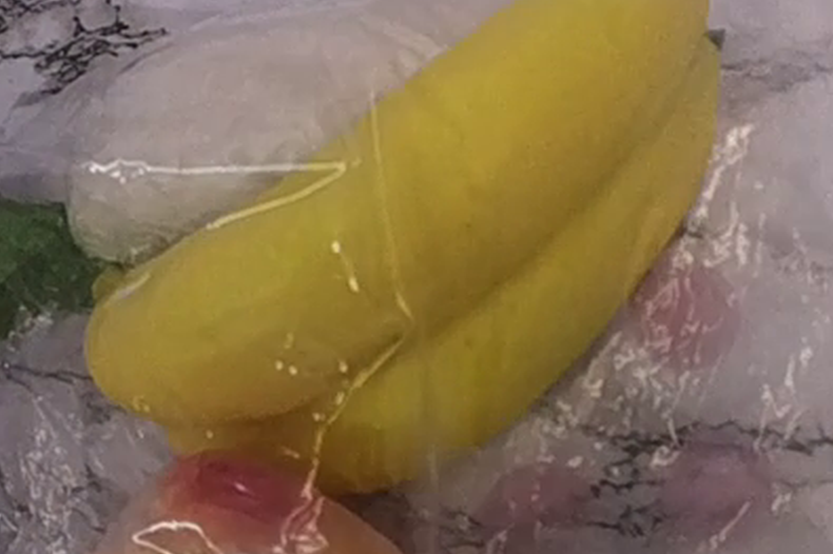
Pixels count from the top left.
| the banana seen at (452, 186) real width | 3 cm |
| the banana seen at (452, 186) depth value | 10 cm |
